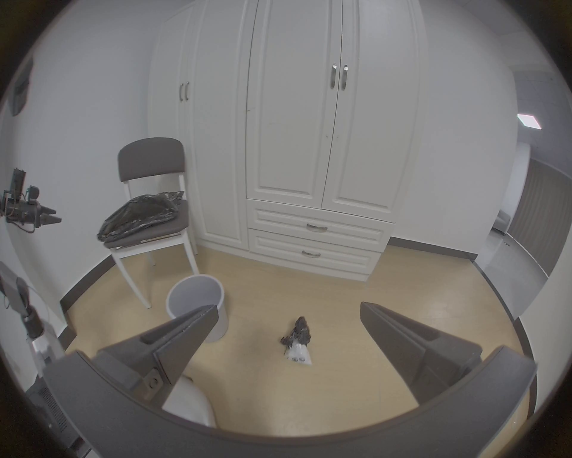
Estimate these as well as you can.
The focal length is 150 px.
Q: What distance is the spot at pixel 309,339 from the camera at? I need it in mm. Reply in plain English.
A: I'd say 510 millimetres.
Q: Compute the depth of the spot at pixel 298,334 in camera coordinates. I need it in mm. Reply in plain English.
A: Maybe 516 millimetres.
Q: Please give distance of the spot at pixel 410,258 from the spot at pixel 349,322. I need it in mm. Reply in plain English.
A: Straight line: 964 millimetres.
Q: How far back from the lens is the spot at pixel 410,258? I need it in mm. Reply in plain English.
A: Close to 1168 millimetres.
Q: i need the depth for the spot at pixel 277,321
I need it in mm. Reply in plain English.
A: About 680 millimetres from the camera.
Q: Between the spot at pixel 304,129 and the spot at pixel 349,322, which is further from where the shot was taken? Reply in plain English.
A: the spot at pixel 349,322
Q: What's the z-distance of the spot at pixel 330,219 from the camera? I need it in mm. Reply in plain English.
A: Depth: 762 millimetres.
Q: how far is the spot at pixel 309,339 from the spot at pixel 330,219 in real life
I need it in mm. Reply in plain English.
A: Approximately 552 millimetres.
